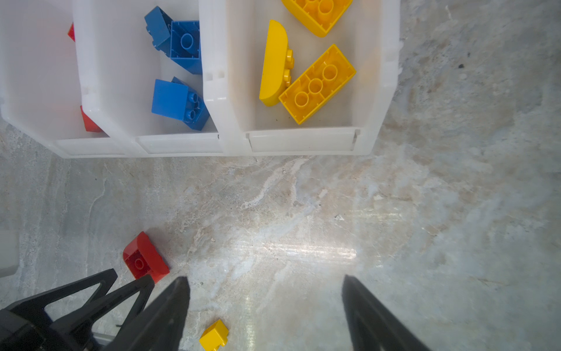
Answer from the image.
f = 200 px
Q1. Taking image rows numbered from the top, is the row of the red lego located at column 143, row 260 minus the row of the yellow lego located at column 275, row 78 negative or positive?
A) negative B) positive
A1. B

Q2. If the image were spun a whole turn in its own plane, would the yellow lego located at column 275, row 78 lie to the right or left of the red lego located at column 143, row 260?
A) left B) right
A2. B

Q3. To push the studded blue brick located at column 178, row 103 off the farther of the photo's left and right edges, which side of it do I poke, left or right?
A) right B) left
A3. B

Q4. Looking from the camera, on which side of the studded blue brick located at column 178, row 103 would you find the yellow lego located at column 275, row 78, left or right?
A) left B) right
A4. B

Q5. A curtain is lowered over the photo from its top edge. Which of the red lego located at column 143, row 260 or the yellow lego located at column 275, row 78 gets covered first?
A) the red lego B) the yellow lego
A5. B

